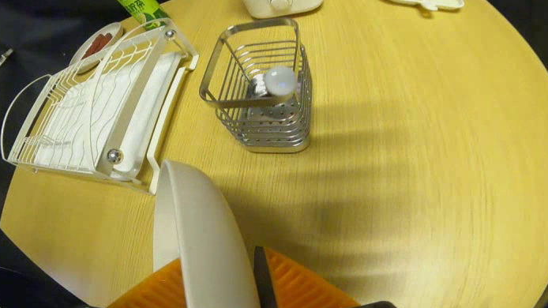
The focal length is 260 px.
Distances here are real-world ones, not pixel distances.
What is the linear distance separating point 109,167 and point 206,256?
0.590 ft

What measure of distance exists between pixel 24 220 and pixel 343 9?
78.5cm

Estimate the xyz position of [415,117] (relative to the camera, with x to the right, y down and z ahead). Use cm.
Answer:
(14.5, -4.1, 23.2)

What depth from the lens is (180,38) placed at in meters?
0.323

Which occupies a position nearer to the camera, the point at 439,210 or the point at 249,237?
the point at 439,210

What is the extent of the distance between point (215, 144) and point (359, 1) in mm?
341

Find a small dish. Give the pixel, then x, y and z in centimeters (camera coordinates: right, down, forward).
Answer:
[98,44], at (-45.6, -34.0, 51.3)

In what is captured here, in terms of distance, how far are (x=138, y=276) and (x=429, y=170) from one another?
32.7 cm

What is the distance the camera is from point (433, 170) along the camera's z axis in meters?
0.206

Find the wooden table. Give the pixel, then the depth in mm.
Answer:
(433, 170), 206 mm

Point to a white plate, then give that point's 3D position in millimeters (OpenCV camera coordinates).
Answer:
(205, 249), at (-25, 43, 92)

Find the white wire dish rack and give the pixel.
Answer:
(98, 108)

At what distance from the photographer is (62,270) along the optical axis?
0.865 feet

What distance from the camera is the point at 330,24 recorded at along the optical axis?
32.3cm

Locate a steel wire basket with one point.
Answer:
[264,88]

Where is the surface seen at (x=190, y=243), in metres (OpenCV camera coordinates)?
(-0.031, 0.040, 0.092)

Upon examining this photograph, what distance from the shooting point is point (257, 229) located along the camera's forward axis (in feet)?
0.761

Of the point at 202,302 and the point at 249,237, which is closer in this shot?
the point at 202,302

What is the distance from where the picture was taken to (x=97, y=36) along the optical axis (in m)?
0.545

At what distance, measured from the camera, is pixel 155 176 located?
286mm

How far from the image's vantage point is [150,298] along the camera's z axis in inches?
3.12

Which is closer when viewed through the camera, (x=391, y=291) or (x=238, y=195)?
(x=391, y=291)
